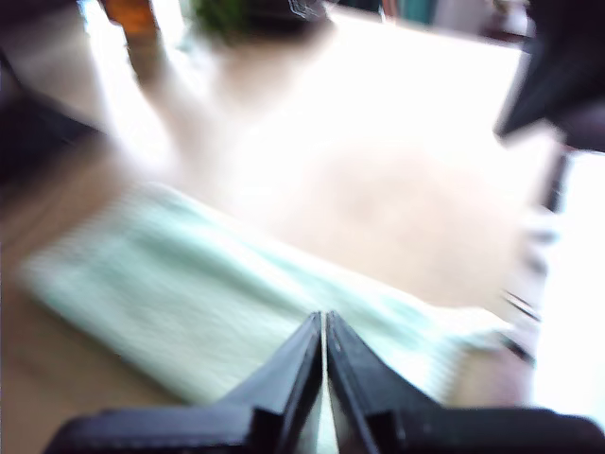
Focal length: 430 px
**Question:** Which sits further from the lens, pixel (530, 367) or pixel (135, 138)?
**Answer:** Pixel (135, 138).

**Question:** Tell me the distance between the camera and the blurred towel at (209, 303).
**Answer:** 32.3 centimetres.

**Question:** What's the camera depth reading for pixel (520, 399)?
**Answer:** 27.7 centimetres.

**Question:** Which of pixel (575, 410) or pixel (217, 227) is the shorter distance from the camera?
**Answer:** Pixel (575, 410).

**Question:** Depth of pixel (161, 127) from the viewer?
**Answer:** 49.2 centimetres.

